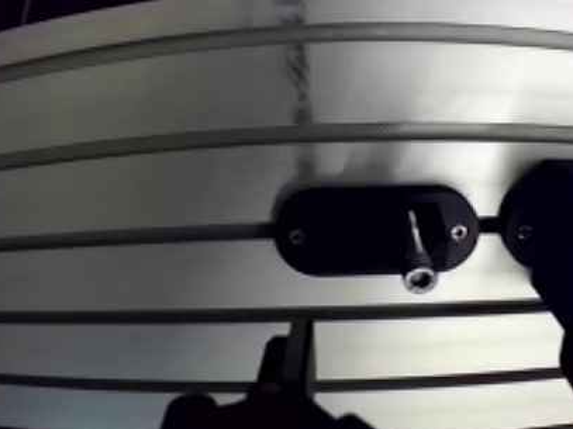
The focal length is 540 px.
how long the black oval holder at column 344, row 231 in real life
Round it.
I make the black oval holder at column 344, row 231 about 4 inches.
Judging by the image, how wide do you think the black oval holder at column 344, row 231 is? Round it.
About 2 inches, judging by the image.
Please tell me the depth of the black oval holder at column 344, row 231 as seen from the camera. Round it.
Approximately 10 inches.
